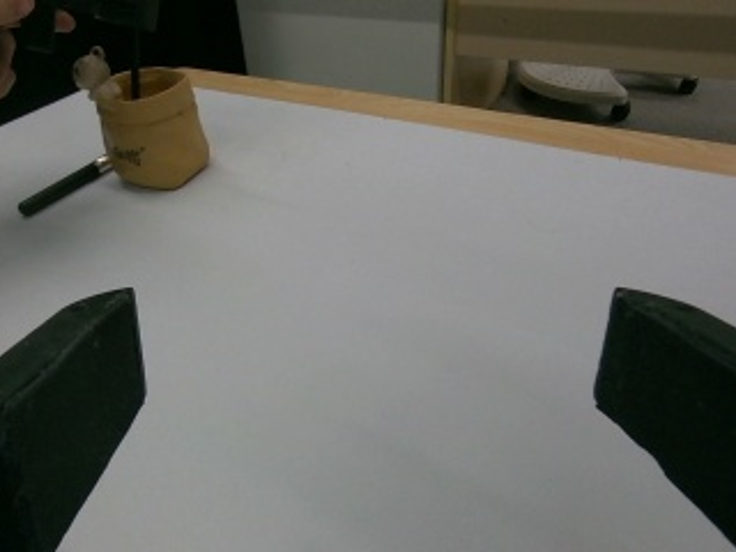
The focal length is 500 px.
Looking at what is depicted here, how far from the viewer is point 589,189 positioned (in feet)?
1.195

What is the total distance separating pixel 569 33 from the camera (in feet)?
4.287

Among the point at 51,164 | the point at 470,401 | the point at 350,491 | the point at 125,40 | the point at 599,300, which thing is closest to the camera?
the point at 350,491

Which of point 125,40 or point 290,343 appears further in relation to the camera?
point 125,40

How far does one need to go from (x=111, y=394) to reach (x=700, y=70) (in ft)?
4.940

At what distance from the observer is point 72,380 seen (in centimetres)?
6.5

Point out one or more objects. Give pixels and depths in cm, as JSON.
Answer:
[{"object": "fluffy-tipped brush", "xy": [88, 70], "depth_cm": 34.8}, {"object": "pouch", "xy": [152, 129], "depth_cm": 36.3}]

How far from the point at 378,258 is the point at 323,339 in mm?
74

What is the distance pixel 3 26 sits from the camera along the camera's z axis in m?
0.292

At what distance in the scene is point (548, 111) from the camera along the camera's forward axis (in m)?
1.830

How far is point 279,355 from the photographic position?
260mm

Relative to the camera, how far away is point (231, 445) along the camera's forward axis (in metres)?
0.221

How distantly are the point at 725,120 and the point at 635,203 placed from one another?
5.713 feet

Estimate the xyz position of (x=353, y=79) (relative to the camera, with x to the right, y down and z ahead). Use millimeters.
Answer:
(-51, -630, 1600)

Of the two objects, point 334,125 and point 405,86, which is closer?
point 334,125

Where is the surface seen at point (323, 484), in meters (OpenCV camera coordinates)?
(-0.019, 0.087, 0.206)

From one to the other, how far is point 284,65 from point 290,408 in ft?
5.343

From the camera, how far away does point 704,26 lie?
1180mm
